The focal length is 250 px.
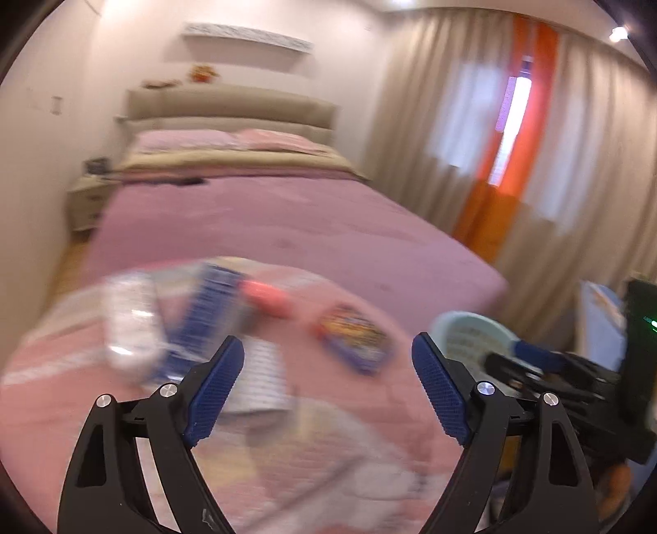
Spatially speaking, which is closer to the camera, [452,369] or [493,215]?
[452,369]

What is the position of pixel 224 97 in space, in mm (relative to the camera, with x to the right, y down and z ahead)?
(-821, -1366, 1503)

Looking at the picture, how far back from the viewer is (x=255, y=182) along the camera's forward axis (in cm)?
133.9

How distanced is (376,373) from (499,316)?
186.2 centimetres

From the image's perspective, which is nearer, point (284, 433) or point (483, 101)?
point (284, 433)

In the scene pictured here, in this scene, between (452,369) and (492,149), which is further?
(492,149)

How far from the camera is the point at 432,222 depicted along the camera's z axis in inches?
79.81

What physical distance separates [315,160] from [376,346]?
1.68 meters

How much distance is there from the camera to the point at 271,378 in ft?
0.73

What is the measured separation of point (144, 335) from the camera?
0.18m

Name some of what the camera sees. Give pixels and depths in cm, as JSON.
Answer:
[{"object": "blue-and-white carton", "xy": [205, 312], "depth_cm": 18.8}, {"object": "colourful packet", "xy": [355, 339], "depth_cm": 27.3}, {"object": "pink blanket", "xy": [353, 415], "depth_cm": 21.9}]

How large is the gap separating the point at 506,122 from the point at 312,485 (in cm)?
218.0

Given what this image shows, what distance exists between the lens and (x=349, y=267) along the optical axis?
810 millimetres

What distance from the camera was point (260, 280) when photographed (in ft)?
1.10

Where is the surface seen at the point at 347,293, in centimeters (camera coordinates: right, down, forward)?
(2.6, 3.0, 36.7)

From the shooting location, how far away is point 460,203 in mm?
1741

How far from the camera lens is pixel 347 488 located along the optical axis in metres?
0.16

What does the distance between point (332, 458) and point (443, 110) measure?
2338mm
